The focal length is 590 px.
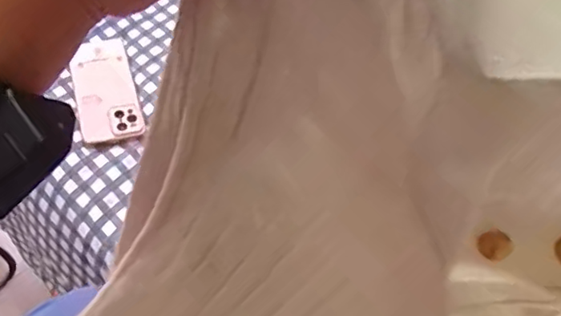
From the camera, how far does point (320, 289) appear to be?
0.31m

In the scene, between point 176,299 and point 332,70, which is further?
point 176,299

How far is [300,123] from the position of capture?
10.48 inches

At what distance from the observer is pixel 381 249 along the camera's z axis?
0.936 ft

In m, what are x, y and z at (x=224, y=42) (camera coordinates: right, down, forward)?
(-0.024, -0.050, 0.254)

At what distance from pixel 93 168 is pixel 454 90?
48.5cm

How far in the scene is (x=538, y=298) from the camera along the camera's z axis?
0.27 metres

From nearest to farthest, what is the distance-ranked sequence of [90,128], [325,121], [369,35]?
[369,35], [325,121], [90,128]

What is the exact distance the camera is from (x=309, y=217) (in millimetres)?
290

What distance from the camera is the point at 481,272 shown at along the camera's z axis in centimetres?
26.8

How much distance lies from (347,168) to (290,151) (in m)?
0.03

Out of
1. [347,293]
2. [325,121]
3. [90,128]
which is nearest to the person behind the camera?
[325,121]

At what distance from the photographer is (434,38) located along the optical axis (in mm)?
224

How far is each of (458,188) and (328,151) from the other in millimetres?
53

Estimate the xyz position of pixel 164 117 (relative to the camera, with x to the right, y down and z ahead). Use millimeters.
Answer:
(-58, -20, 293)

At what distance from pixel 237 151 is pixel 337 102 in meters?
0.05

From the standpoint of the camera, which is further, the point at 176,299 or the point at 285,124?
the point at 176,299

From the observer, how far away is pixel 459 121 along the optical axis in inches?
9.30

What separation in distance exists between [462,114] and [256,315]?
15.4 cm

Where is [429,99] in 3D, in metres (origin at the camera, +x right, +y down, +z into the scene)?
(0.053, -0.022, 0.237)

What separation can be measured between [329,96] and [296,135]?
2.4cm

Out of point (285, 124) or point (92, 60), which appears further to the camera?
point (92, 60)

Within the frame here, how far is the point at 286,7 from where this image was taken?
235mm
